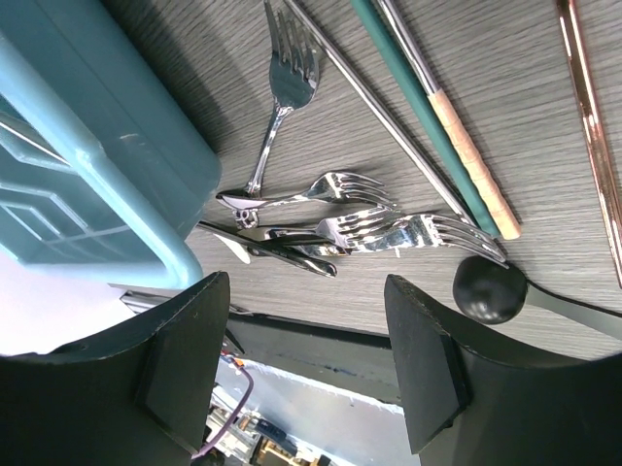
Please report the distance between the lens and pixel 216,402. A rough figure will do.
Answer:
114 centimeters
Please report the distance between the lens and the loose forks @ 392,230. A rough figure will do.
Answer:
22 centimeters
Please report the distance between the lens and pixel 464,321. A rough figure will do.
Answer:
9 centimeters
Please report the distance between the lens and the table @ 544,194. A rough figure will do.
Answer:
16 centimeters
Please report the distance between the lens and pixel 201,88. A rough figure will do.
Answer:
23 centimeters
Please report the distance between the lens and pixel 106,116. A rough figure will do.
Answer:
18 centimeters
